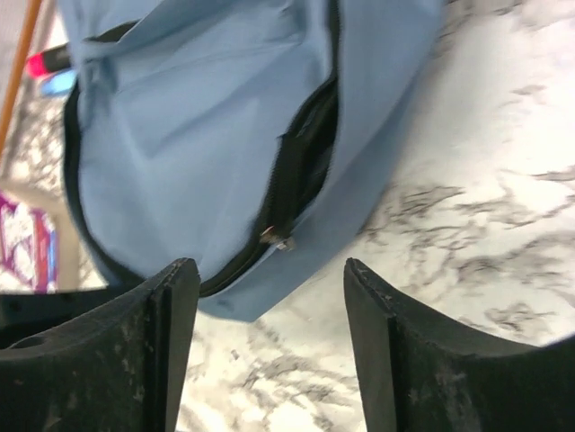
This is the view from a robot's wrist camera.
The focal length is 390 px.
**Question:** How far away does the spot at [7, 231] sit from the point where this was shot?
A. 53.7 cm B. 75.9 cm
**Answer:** A. 53.7 cm

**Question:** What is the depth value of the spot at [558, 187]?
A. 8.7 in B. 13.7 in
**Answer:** A. 8.7 in

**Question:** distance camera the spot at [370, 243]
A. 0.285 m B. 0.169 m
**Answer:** A. 0.285 m

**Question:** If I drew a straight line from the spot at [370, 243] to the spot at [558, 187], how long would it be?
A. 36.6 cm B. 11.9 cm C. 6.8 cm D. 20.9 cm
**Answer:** B. 11.9 cm

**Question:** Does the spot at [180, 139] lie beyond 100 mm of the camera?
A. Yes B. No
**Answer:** A. Yes

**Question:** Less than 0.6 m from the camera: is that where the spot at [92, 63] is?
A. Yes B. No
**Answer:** A. Yes

